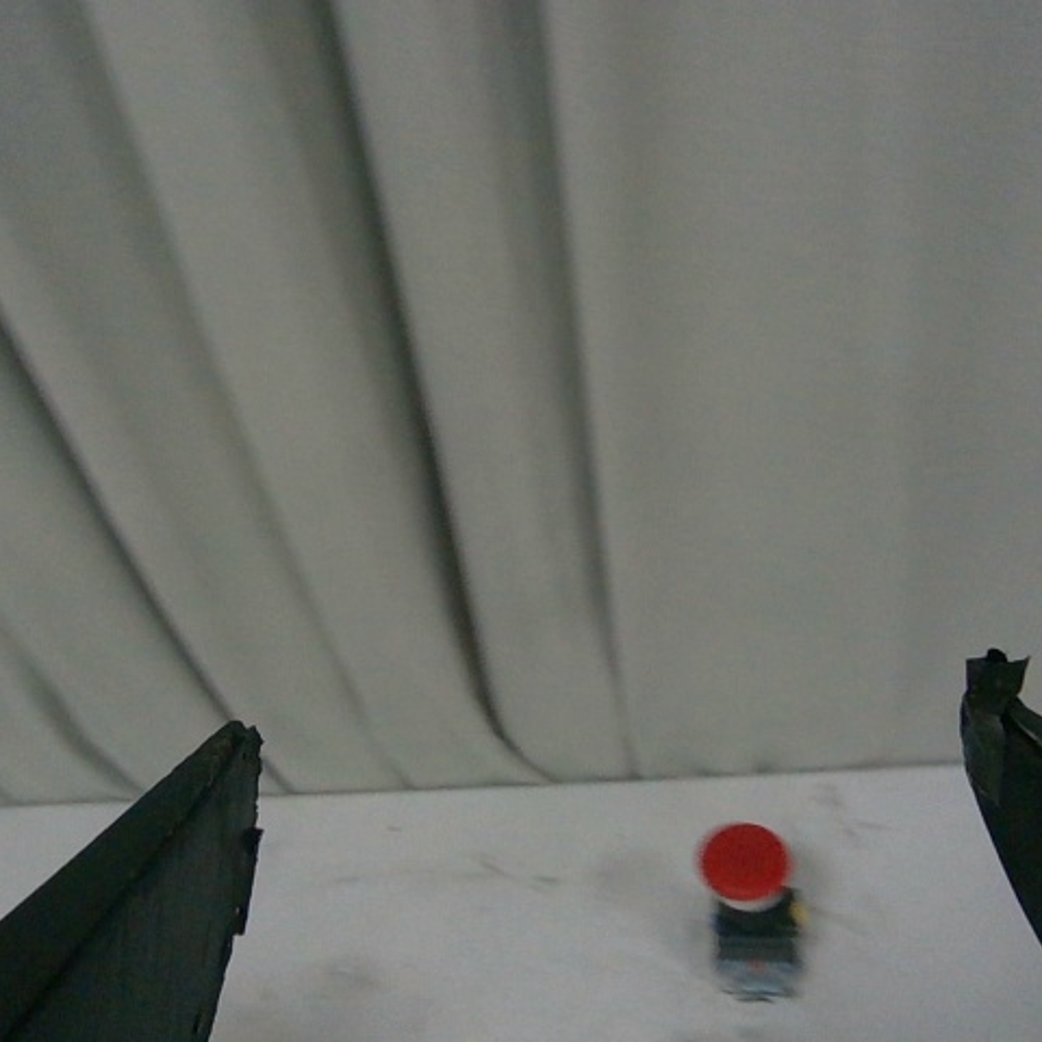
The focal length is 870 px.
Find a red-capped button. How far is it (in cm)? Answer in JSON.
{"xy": [747, 867], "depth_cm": 35.3}
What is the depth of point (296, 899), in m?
0.49
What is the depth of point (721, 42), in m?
0.27
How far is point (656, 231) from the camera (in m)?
0.30
